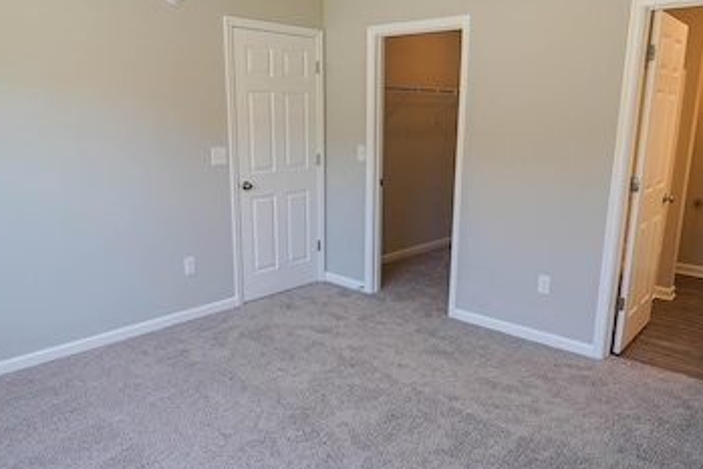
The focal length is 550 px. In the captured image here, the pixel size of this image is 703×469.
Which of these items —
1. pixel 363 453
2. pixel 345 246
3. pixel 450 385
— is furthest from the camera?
pixel 345 246

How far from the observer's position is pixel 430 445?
243 centimetres

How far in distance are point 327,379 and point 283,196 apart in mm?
1776

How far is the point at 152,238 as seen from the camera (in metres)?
3.63

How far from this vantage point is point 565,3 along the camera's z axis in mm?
3149

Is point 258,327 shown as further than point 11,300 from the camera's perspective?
Yes

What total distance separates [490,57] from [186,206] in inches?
87.2

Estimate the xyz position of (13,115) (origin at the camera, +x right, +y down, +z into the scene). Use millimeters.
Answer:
(-1779, -621, 2954)

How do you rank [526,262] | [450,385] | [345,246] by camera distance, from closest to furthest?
[450,385]
[526,262]
[345,246]

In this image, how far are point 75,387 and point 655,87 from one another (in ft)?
11.9

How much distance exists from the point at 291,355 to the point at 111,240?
4.31 feet

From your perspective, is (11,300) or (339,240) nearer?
(11,300)

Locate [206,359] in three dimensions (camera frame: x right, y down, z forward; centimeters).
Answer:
(-87, 75, 330)

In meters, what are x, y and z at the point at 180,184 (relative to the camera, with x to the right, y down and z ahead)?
(-1.14, -0.33, 3.72)

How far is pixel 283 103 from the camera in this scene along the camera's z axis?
4.24 metres

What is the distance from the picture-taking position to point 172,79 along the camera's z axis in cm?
356

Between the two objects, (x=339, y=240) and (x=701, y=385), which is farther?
(x=339, y=240)

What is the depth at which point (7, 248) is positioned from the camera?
3.03 meters

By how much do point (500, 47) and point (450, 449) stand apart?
239 centimetres

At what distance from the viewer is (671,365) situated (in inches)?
128

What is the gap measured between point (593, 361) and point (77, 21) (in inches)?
140

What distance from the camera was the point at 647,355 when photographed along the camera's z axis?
339 centimetres

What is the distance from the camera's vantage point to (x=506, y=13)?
3.37 meters
